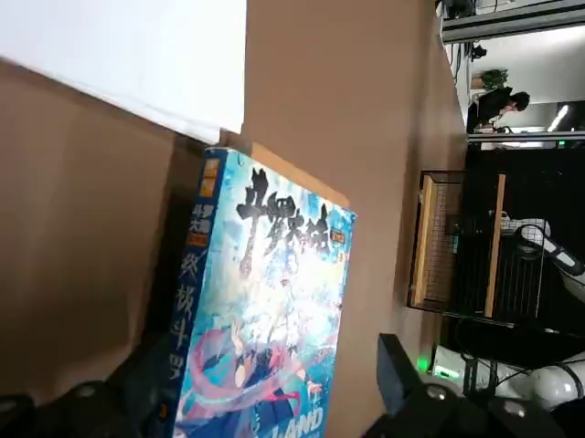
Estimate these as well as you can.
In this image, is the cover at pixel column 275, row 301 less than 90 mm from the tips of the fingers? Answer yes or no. yes
